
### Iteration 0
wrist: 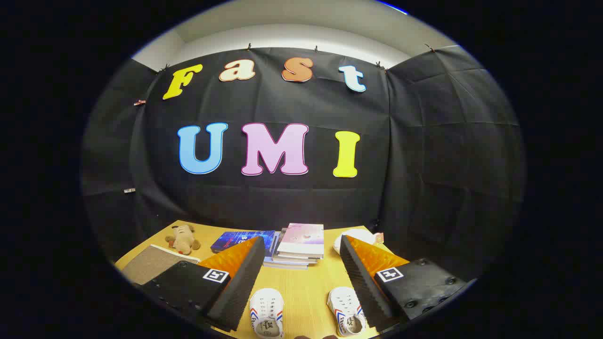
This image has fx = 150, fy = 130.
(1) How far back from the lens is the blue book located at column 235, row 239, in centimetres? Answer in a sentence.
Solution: The photo places the blue book located at column 235, row 239 at a depth of 55cm.
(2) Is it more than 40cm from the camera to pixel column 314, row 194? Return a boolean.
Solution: True

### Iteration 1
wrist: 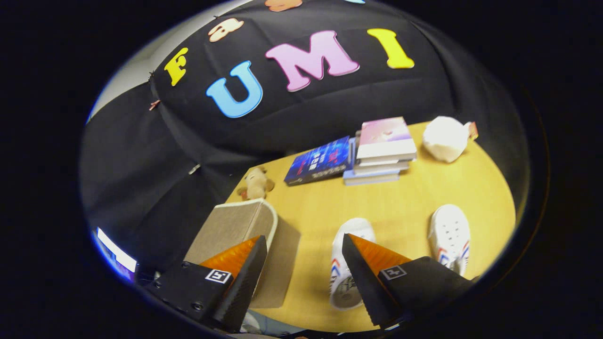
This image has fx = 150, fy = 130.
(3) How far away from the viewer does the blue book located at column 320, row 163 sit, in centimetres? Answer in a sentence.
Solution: Relative to the camera, the blue book located at column 320, row 163 sits at a depth of 53cm.
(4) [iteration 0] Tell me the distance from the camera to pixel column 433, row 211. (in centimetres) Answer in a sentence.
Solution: The camera sees pixel column 433, row 211 at a depth of 66cm.
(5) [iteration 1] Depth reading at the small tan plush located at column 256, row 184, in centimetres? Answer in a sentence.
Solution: The small tan plush located at column 256, row 184 sits 63cm from the camera.

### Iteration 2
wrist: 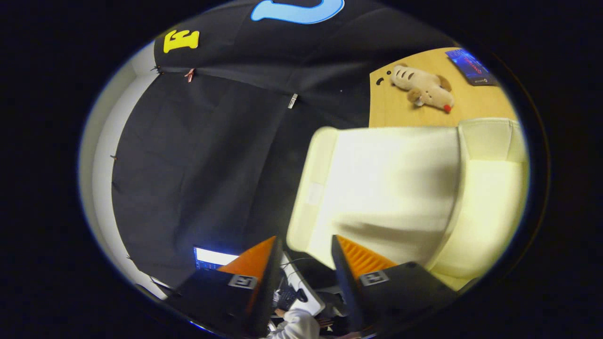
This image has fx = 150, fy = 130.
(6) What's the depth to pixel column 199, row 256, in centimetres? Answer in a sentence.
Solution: Pixel column 199, row 256 has a depth from the camera of 55cm.
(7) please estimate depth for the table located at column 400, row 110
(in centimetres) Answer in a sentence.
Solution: From where the picture was taken, the table located at column 400, row 110 is about 40cm away.
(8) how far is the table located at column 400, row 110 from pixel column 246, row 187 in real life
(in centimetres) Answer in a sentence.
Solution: The distance separating pixel column 246, row 187 and the table located at column 400, row 110 is roughly 76cm.
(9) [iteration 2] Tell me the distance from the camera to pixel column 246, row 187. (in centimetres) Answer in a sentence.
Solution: Measured from the camera, pixel column 246, row 187 is 73cm away.
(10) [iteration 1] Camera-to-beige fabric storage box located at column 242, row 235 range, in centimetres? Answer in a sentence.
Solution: Relative to the camera, the beige fabric storage box located at column 242, row 235 sits at a depth of 24cm.
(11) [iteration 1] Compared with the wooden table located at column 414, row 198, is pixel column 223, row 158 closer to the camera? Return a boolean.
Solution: False
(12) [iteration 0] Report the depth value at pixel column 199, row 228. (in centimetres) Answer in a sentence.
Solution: Along the camera's viewing axis, pixel column 199, row 228 is 67cm out.
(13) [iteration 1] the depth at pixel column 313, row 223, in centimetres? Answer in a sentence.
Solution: The z-distance from the camera to pixel column 313, row 223 is 41cm.
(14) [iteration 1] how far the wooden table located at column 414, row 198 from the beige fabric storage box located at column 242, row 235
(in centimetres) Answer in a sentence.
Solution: The real-world distance between the wooden table located at column 414, row 198 and the beige fabric storage box located at column 242, row 235 is approximately 40cm.
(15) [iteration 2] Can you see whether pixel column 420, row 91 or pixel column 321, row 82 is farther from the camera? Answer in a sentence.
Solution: Of pixel column 420, row 91 and pixel column 321, row 82, the camera is farther from pixel column 321, row 82.
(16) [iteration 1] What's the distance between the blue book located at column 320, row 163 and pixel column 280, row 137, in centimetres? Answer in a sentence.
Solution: The Euclidean distance from the blue book located at column 320, row 163 to pixel column 280, row 137 measures 40cm.
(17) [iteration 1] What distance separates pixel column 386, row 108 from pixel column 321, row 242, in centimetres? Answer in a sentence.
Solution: As the crow flies, pixel column 386, row 108 to pixel column 321, row 242 is 72cm.
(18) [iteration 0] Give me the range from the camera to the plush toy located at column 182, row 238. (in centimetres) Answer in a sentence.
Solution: The camera sees the plush toy located at column 182, row 238 at a depth of 45cm.
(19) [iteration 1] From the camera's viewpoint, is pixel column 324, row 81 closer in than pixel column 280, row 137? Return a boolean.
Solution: True
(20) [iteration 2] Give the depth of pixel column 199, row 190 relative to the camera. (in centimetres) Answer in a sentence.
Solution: The distance from the camera to pixel column 199, row 190 is 64cm.
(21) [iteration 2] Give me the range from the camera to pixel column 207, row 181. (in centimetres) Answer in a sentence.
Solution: The scene depth at pixel column 207, row 181 is 66cm.
